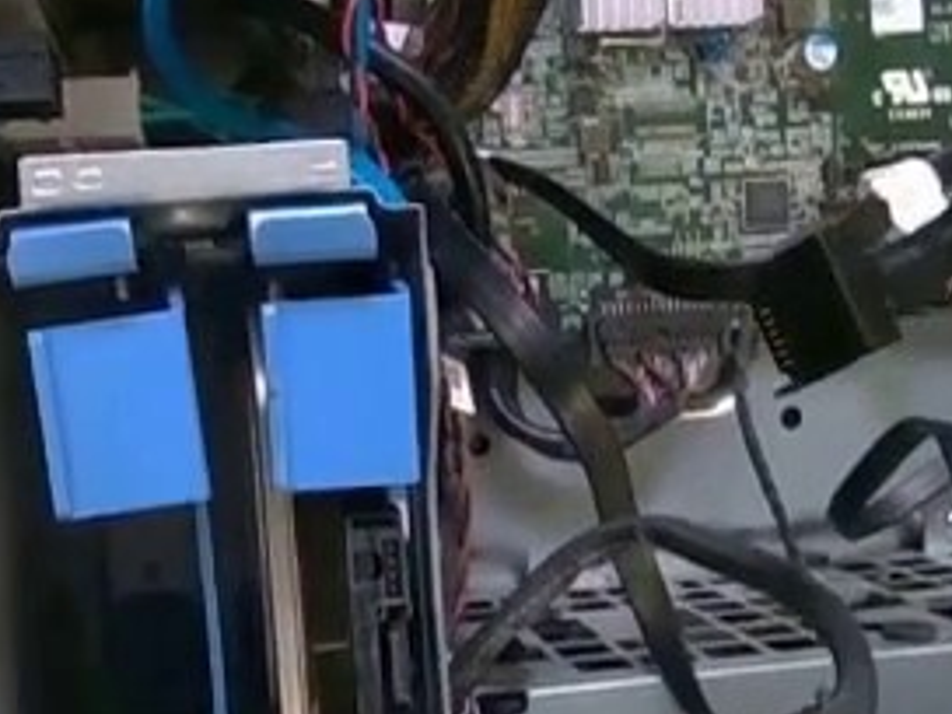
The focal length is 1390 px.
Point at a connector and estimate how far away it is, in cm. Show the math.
Location: (824, 313)
Opposite edges: (795, 243), (849, 365)
Size in pixels = √((849 - 795)² + (365 - 243)²) = 133 px
Real size ≈ 1.4 cm
Distance from the camera = focal length × real size / size in pixels = 1390 × 1.4 / 133 = 14.6 cm
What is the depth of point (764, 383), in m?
0.350
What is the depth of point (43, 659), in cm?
27.7
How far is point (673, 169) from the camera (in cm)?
33.0
